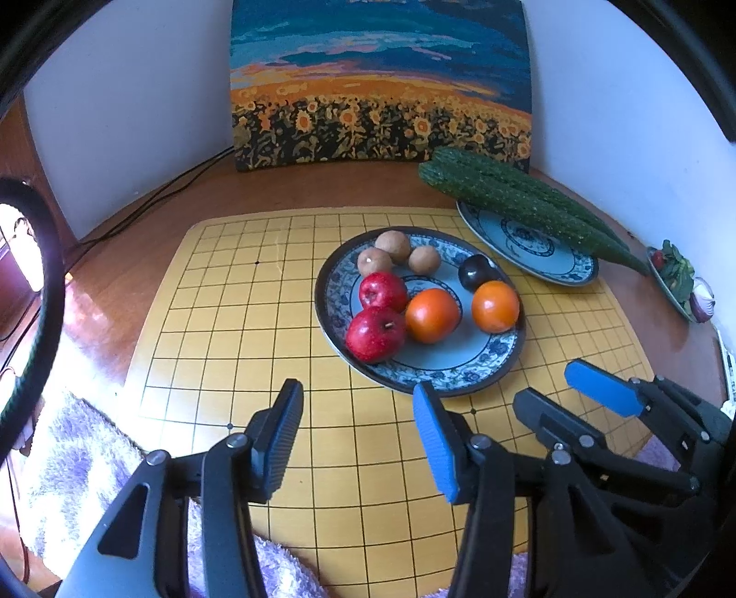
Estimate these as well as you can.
viewer distance to pixel (176, 340) (centimetres):
17
pixel (229, 187) distance from viewpoint (centimetres):
32
further back: pixel (307, 185) or pixel (434, 330):
pixel (307, 185)
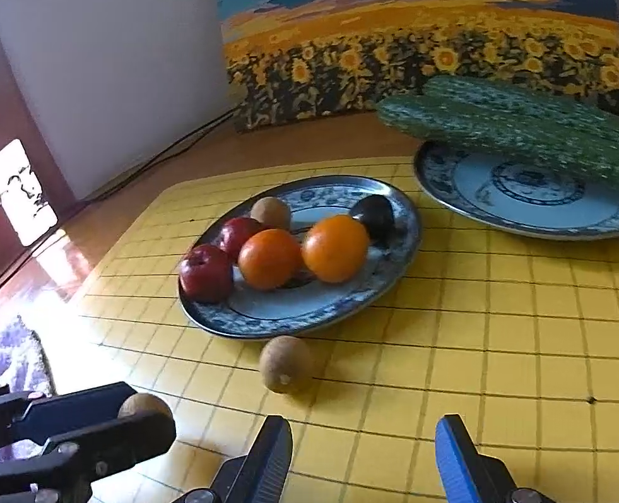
viewer distance to pixel (163, 476) (centimetres):
15
pixel (231, 23) distance from viewpoint (centimetres):
45
further back: pixel (324, 336) or pixel (318, 425):
pixel (324, 336)
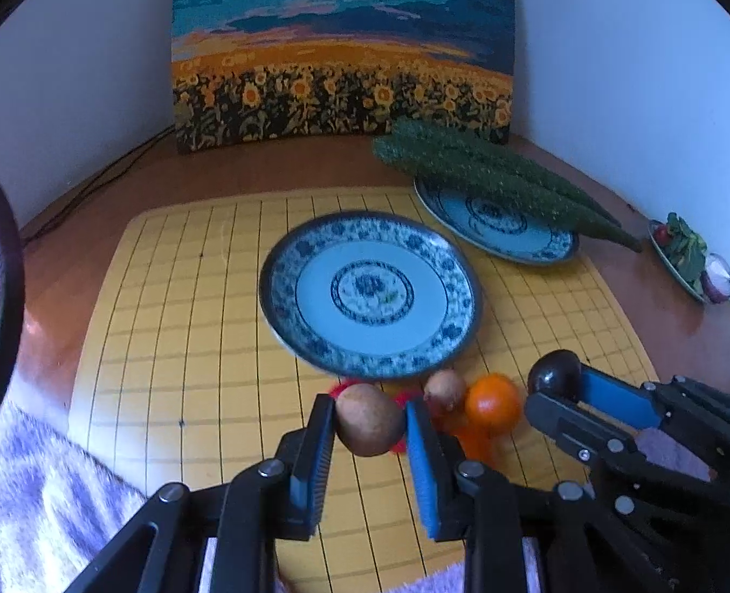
viewer distance to pixel (457, 391) (centimetres):
17
pixel (151, 317) distance from viewpoint (centimetres):
20
further back: pixel (310, 522) or pixel (487, 579):
pixel (310, 522)
